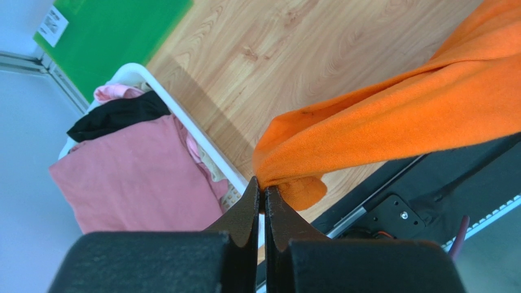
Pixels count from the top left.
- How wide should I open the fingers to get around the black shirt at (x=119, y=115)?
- 4.5 centimetres
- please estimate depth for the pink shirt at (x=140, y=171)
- 40.7 centimetres
